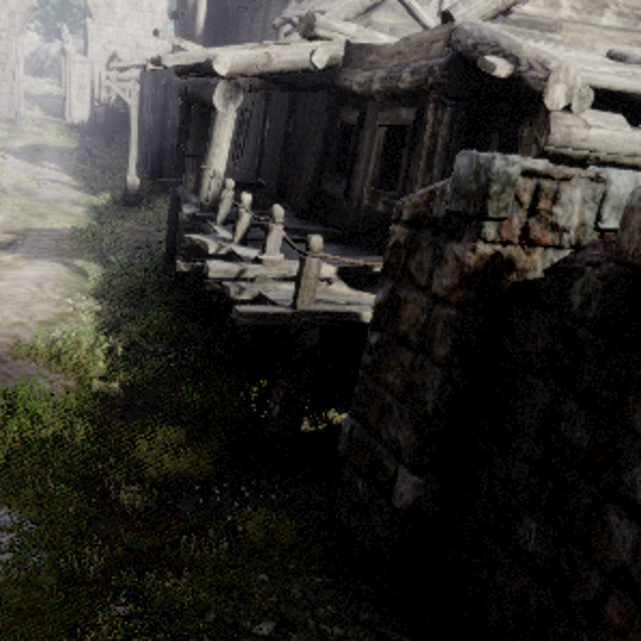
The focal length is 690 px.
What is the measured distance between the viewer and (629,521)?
3948 mm

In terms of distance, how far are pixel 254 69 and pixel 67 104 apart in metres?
48.6

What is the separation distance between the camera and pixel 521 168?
4874mm

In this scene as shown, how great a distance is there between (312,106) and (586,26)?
5881mm

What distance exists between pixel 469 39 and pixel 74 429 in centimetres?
685

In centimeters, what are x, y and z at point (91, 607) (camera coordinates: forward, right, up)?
(510, -186, -232)

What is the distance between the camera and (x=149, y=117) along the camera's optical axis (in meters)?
41.6

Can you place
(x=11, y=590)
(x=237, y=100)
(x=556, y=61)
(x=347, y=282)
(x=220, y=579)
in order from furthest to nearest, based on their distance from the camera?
1. (x=237, y=100)
2. (x=347, y=282)
3. (x=556, y=61)
4. (x=220, y=579)
5. (x=11, y=590)

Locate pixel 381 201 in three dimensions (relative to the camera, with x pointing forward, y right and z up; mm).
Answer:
(11376, 872, 1721)

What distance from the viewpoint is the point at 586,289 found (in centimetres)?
443

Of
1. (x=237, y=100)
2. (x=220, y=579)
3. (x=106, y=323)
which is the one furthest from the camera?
(x=237, y=100)

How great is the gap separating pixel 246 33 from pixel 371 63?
805 inches

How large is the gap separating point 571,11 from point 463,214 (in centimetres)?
707

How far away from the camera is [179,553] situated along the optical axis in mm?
5977

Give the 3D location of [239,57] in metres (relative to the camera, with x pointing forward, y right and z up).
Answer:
(13.64, -1.57, 4.62)

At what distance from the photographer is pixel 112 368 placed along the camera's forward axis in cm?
1069

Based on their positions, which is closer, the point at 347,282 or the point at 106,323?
the point at 347,282

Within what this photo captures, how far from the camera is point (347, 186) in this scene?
1304cm

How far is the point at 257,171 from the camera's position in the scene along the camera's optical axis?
751 inches

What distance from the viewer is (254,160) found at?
19928 mm

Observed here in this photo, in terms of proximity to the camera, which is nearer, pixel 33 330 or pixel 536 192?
pixel 536 192

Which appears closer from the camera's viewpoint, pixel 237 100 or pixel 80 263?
pixel 237 100

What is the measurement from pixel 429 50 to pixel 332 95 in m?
3.86
